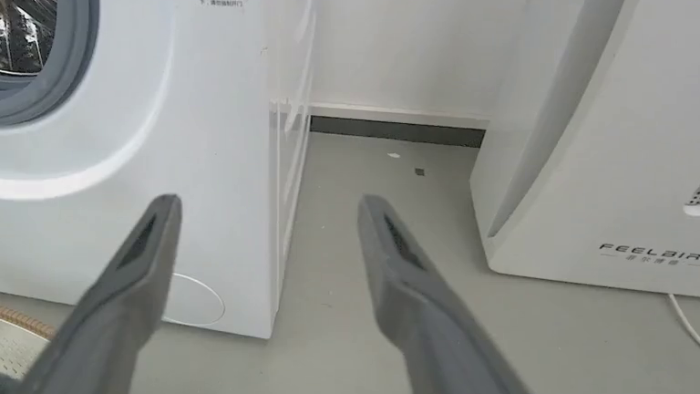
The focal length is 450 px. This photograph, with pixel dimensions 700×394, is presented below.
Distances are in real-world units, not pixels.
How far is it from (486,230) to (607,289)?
0.645ft

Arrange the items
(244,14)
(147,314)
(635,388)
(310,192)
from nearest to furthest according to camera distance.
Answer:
1. (147,314)
2. (244,14)
3. (635,388)
4. (310,192)

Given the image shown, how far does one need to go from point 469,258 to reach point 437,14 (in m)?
0.41

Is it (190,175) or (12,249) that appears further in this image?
(12,249)

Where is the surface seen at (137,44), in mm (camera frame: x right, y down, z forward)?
(-166, -121, 325)

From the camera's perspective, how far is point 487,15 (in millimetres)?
799

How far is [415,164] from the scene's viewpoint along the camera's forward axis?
0.94m

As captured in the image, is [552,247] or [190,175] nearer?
[190,175]

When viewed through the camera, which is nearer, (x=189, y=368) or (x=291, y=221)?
(x=189, y=368)

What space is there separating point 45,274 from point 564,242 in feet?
2.27

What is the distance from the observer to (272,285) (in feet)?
1.66

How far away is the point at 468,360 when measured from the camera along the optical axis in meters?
0.08

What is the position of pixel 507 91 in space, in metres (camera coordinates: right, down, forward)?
(0.221, -0.152, 0.694)

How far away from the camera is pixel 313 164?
0.91 meters

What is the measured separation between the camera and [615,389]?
629 mm

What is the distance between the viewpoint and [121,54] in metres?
0.33

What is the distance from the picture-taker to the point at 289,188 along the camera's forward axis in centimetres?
60.9

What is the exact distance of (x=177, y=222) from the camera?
9.8cm

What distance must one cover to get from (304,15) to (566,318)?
557 millimetres

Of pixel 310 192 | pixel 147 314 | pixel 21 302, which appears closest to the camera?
pixel 147 314

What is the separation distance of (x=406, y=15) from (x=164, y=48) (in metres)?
0.57

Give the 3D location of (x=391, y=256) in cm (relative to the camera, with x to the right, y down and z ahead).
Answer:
(0.8, 1.2, 9.6)

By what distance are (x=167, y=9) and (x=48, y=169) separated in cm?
23.5
